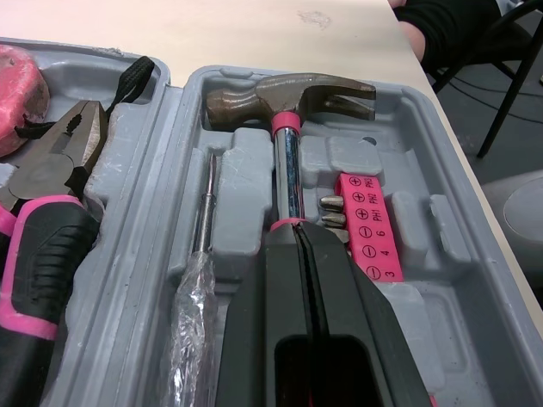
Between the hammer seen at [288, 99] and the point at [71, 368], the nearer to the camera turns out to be the point at [71, 368].
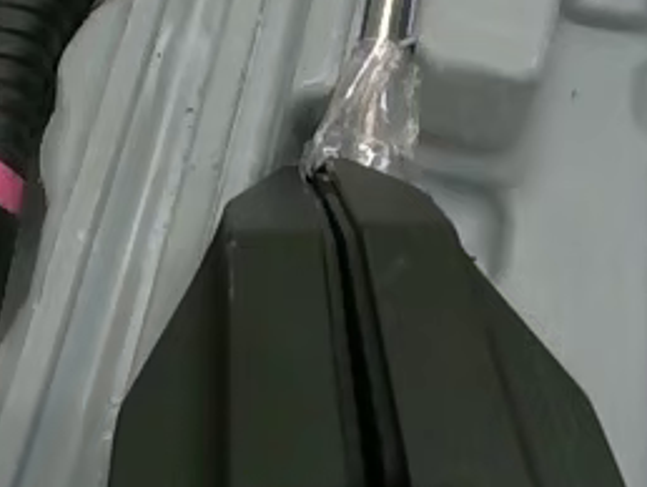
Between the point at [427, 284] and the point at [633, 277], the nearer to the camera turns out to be the point at [427, 284].
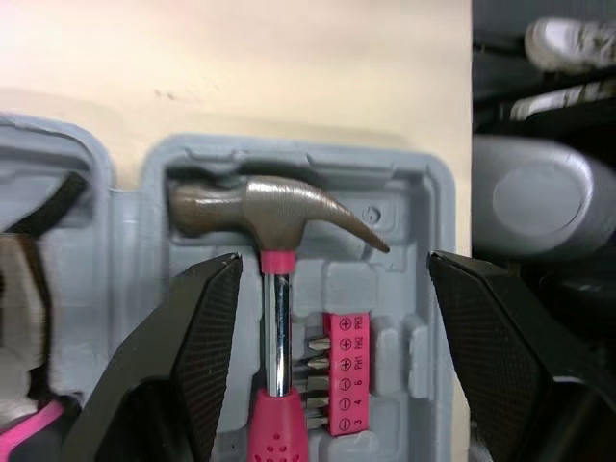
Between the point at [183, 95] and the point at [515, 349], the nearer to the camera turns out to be the point at [515, 349].
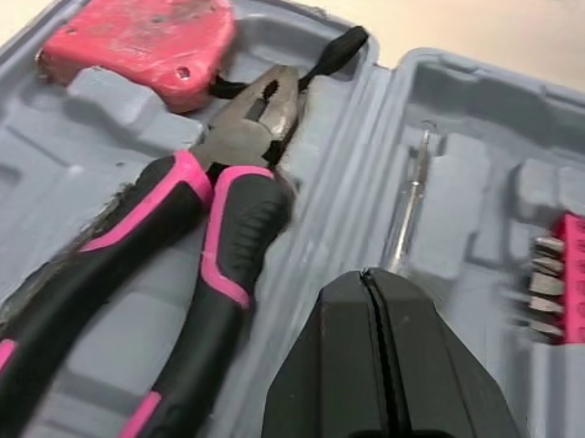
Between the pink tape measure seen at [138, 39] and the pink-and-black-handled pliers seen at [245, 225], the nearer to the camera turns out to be the pink-and-black-handled pliers.
